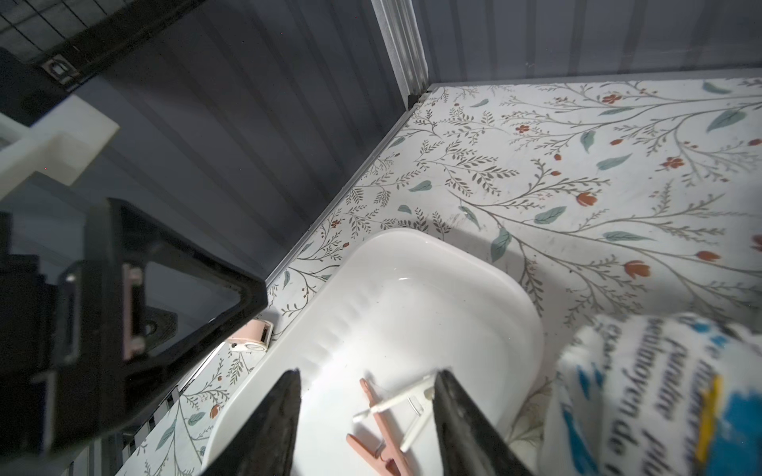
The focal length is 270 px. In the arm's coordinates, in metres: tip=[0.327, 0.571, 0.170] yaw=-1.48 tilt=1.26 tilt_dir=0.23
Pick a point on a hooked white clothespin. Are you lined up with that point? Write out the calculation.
Hooked white clothespin: at (419, 392)
Going straight down, the gripper lands at: (452, 447)
Gap right in the picture ≈ -0.018 m
Gap up in the picture ≈ 0.034 m
Picture right, in the arm's axes = (cos(yaw), sin(yaw)) = (cos(-1.48), sin(-1.48)) = (0.091, -0.996)
Picture up, in the arm's axes = (-sin(yaw), cos(yaw)) = (0.996, 0.091)
Move = gap right × picture right + gap up × picture up = -0.018 × (0.091, -0.996) + 0.034 × (0.996, 0.091) = (0.032, 0.021) m
Goal = tip + move = (0.327, 0.571) + (0.032, 0.021) = (0.359, 0.592) m
Distance to move = √(0.032² + 0.021²) = 0.038 m
Lined up (within 0.02 m)? 0.038 ≥ 0.02, so no
